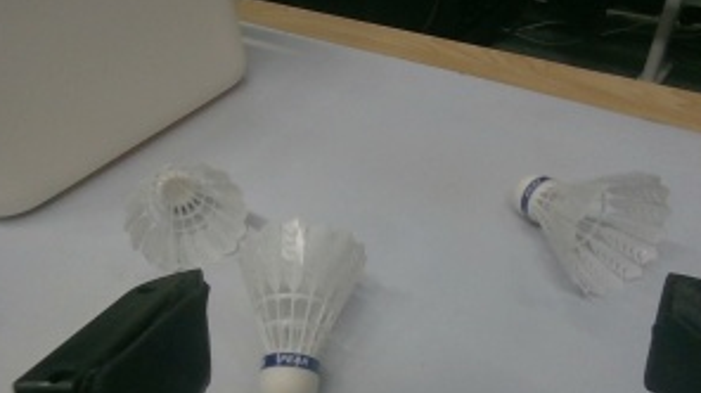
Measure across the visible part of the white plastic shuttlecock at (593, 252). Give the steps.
Physical span ≈ 6.0 cm
Edges: (590, 180), (596, 293)
Span in pixels = √((596 - 590)² + (293 - 180)²) = 113 px
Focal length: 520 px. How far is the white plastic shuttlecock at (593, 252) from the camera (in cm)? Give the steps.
Distance = focal length · physical span / span in pixels = 520 · 6.0 / 113 = 27.6 cm
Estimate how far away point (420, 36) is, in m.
0.55
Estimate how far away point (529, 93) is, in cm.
41.1
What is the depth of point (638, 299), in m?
0.27
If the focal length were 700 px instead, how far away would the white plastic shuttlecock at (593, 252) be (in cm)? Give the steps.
Distance = focal length · physical span / span in pixels = 700 · 6.0 / 113 = 37.2 cm
